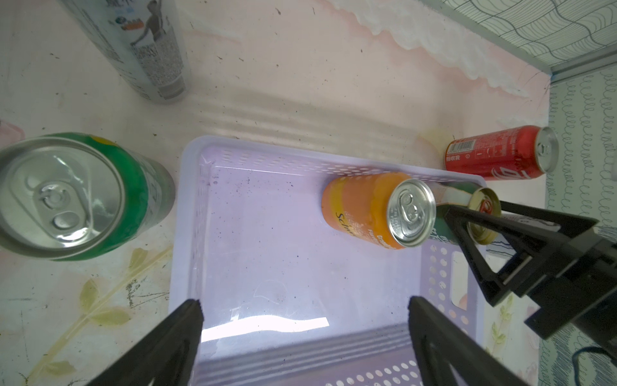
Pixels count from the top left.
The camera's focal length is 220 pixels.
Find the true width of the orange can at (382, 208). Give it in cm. Roughly 5.7 centimetres
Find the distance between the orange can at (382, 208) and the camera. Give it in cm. Roughly 17.4 centimetres
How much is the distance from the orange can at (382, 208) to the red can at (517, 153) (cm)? Roughly 23.0 centimetres
